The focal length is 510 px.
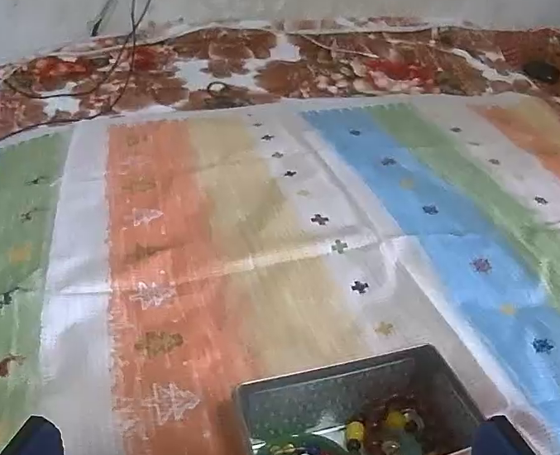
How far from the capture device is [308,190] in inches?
24.20

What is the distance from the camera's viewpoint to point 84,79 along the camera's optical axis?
92.7cm

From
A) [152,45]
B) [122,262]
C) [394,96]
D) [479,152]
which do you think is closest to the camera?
[122,262]

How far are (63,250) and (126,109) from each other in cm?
41.1

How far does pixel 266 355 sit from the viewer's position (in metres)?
0.40

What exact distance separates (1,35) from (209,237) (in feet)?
2.70

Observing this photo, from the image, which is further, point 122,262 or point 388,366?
point 122,262

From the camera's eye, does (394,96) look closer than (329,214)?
No

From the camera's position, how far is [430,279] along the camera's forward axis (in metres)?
0.48

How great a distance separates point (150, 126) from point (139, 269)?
1.160ft

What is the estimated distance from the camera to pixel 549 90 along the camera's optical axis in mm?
1001

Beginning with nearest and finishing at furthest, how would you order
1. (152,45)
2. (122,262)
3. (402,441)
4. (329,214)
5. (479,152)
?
(402,441) < (122,262) < (329,214) < (479,152) < (152,45)

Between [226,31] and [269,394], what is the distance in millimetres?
919

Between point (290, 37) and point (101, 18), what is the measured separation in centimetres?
41.5

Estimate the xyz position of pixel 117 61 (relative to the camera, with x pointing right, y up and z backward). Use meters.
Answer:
(-0.336, 0.355, -0.994)

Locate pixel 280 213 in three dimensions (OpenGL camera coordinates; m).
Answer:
(0.001, 0.016, -0.573)

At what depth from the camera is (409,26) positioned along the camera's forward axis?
44.58 inches

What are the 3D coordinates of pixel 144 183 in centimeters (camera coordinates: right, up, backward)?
(-17.1, 5.8, -62.7)

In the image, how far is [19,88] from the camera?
0.90 metres

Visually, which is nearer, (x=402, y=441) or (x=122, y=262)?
(x=402, y=441)

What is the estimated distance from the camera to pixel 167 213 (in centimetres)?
57.3

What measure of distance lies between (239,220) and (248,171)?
0.11 meters

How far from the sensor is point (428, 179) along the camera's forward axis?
2.154 ft
